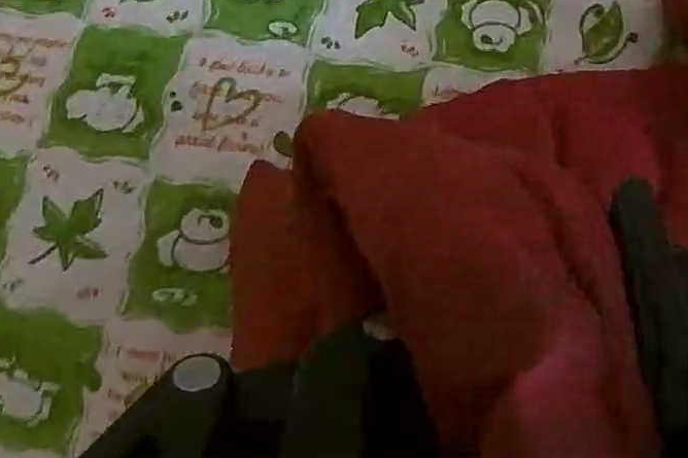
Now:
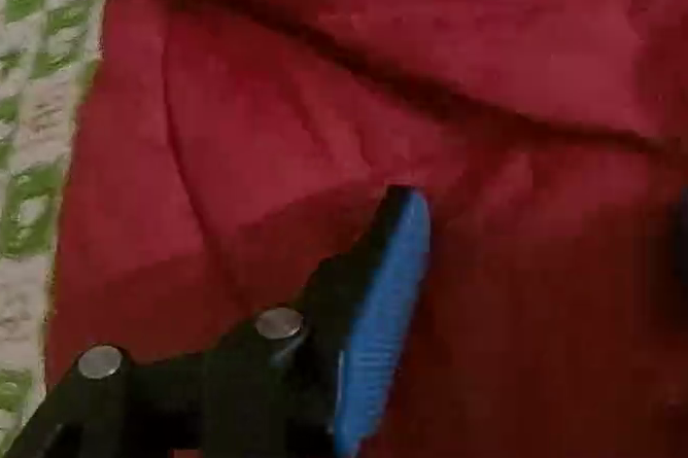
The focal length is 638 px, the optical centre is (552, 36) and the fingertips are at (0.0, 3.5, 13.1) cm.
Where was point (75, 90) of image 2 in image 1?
[68, 59]
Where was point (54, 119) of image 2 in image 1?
[24, 93]
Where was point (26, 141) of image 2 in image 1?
out of view
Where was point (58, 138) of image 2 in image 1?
[24, 125]
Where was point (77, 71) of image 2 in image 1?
[75, 33]
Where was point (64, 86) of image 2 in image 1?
[51, 47]
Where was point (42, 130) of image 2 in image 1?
[0, 98]
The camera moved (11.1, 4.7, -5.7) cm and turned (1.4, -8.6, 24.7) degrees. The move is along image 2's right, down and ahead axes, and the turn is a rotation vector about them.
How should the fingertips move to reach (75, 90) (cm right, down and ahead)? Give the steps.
Match in image 1: (68, 59)
Lens distortion: too large to triangulate
Depth by eye ≈ 24.0 cm
Right of the camera ≈ -22.7 cm
Down from the camera ≈ 2.5 cm
From the fingertips = (right, down, depth) - fingertips = (-22.7, 2.5, 24.0) - (0.0, 3.5, 13.1) = (-22.7, -1.0, 10.9) cm
Between the fingers? no
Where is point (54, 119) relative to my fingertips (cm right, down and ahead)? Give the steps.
Match in image 1: (24, 93)
Lens distortion: too large to triangulate
Depth by eye ≈ 23.1 cm
Right of the camera ≈ -23.5 cm
Down from the camera ≈ 3.9 cm
From the fingertips = (right, down, depth) - fingertips = (-23.5, 3.9, 23.1) - (0.0, 3.5, 13.1) = (-23.5, 0.4, 10.0) cm
Between the fingers? no
